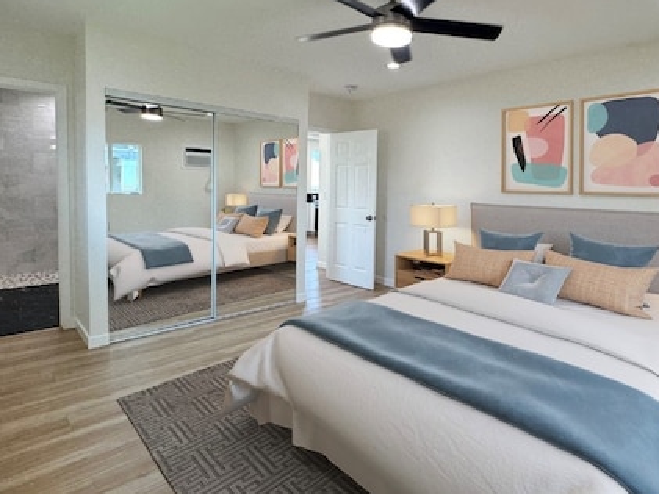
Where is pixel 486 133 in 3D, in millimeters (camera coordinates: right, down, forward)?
(1740, -1259, 3957)

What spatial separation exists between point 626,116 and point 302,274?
3.68 meters

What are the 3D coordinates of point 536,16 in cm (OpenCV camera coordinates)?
(152, -169, 250)

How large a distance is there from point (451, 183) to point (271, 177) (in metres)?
2.11

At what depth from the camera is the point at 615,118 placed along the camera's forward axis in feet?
9.81

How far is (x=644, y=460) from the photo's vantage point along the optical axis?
3.87 ft

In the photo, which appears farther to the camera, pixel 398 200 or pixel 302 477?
pixel 398 200

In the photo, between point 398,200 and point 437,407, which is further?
point 398,200

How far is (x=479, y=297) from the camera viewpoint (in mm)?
2571

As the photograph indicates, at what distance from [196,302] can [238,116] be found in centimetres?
201

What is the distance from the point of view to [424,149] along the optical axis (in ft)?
15.1

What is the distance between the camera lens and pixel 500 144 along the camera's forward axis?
3.84 meters

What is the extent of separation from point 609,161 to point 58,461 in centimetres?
431

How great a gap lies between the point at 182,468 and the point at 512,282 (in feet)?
7.62

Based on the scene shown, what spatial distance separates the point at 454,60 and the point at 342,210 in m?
2.64

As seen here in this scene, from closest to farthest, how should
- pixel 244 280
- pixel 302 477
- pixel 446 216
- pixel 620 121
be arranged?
pixel 302 477 → pixel 620 121 → pixel 446 216 → pixel 244 280

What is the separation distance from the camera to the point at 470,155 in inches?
163

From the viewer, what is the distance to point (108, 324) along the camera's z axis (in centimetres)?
367

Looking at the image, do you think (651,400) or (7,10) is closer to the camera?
(651,400)

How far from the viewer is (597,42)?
2860mm

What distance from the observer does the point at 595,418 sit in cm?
133

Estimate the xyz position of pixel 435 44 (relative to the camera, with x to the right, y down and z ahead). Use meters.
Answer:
(0.94, -1.78, 3.11)

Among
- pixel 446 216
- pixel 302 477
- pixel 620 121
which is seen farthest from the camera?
pixel 446 216
